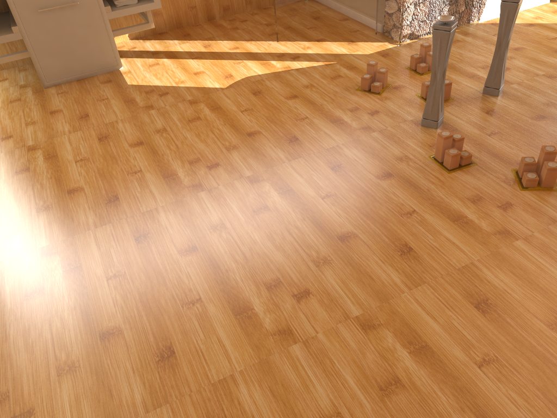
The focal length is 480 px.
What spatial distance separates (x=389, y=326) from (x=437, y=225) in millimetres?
481

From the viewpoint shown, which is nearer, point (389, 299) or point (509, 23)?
point (389, 299)

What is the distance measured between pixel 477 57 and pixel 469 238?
152cm

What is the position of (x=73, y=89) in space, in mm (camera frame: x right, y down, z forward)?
(-1215, -708, 2862)

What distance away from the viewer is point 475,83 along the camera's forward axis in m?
2.49

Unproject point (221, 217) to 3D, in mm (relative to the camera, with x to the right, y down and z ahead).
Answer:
(-218, 32, 1835)

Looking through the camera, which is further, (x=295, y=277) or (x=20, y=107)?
(x=20, y=107)

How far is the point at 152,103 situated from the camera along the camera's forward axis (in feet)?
8.62

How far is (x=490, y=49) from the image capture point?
279 centimetres

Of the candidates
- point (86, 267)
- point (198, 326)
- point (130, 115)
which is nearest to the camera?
point (198, 326)

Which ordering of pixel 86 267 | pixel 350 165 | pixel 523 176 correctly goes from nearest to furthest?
pixel 86 267 < pixel 523 176 < pixel 350 165

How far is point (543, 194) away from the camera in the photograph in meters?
1.78

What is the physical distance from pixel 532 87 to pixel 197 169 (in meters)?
1.70

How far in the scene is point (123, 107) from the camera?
262 centimetres

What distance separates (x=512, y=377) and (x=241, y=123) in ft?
5.32

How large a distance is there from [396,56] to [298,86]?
0.65 meters

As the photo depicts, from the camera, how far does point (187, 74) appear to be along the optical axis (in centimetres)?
289

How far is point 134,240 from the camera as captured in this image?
1774 mm

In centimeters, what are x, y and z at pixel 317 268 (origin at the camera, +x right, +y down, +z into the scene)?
(13, 20, 159)

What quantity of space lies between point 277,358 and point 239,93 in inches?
66.0

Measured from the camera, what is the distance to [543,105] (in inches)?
88.9

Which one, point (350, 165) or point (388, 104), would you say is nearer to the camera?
point (350, 165)

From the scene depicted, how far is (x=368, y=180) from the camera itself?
1.93 metres
